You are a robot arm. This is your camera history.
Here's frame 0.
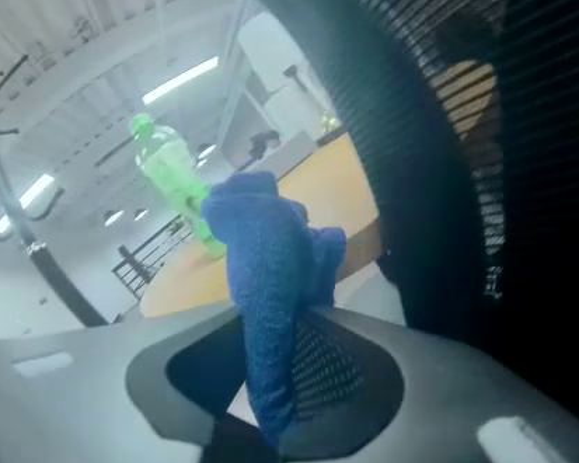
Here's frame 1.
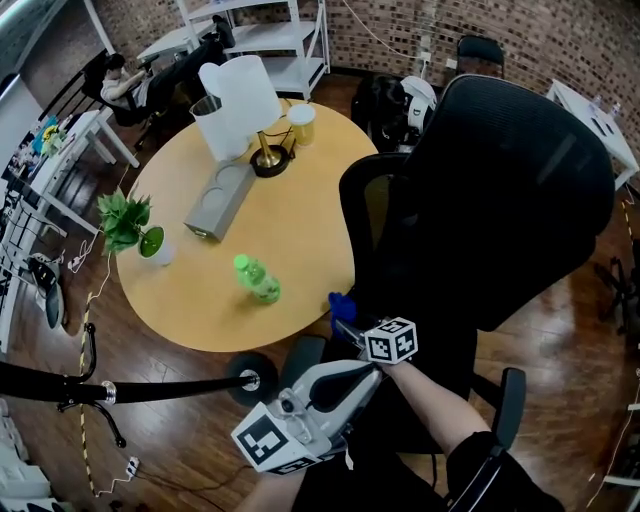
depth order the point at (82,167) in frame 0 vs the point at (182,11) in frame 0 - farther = point at (82,167) in frame 0
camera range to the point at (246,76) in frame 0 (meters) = 3.45
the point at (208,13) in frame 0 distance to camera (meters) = 1.55
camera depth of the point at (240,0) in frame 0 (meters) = 1.60
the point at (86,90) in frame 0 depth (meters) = 1.61
